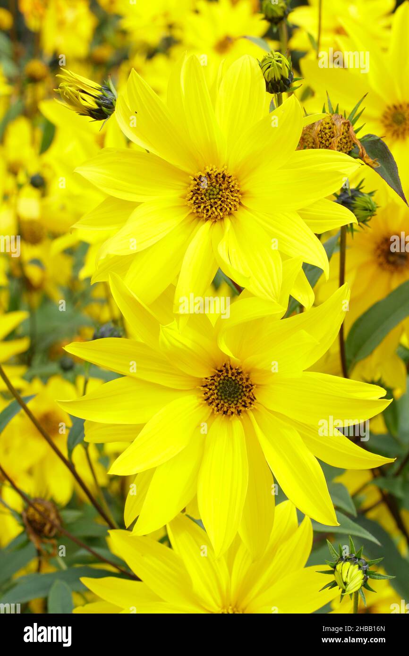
> If you stretched a string from the green stem at (x=341, y=283) straight to the brown stem at (x=99, y=487), how long would it be in centimeters? Answer in JSON.
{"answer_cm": 10.9}
> If you stretched a string from the yellow sunflower flower at (x=225, y=413) straight to the flower center disc at (x=213, y=194), how long would it be in centimeters? Answer in JSON.
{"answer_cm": 5.8}
> If you stretched a string from the yellow flower petal at (x=222, y=481) straight to the surface at (x=283, y=346), how long would it be in centimeters? Answer in JSON.
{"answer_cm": 3.8}
> If you stretched a string from the surface at (x=277, y=258) straight to the surface at (x=403, y=94), how long would it be in centimeters? Answer in JSON.
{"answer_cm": 9.6}
> Camera distance of the green stem at (x=341, y=283) in centimeters? Answer in JSON.
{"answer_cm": 27.7}
